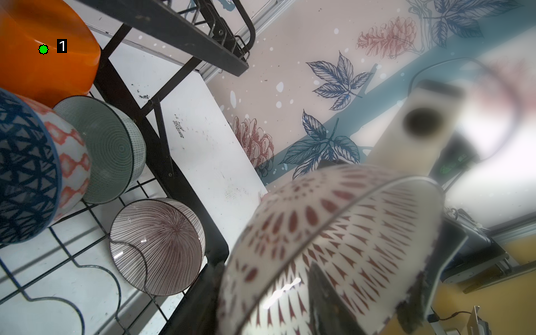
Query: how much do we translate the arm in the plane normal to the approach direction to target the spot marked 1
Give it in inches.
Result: left 8.7 / up 3.9
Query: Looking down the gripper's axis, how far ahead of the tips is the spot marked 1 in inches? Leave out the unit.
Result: 6.2
